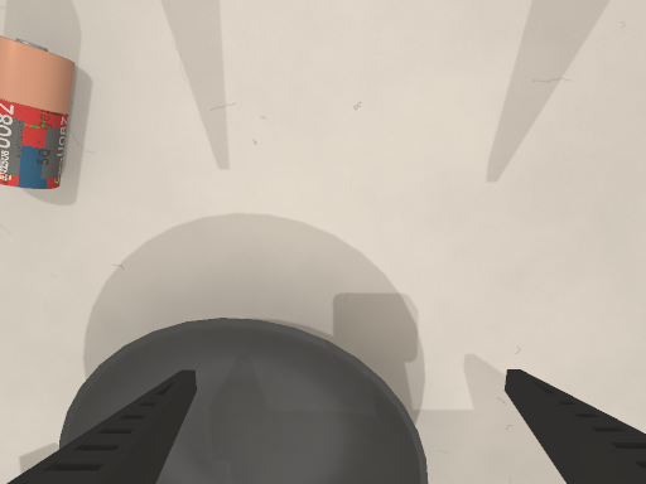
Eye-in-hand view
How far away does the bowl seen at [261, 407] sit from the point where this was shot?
16.9 cm
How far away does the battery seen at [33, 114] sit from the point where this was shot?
12.4 cm
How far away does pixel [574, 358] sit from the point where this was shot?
16.3 cm
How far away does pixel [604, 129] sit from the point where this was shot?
14.0 cm
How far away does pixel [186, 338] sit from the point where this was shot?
14.3 cm
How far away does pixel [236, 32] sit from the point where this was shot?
13.6 cm
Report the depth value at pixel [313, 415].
16.9 cm
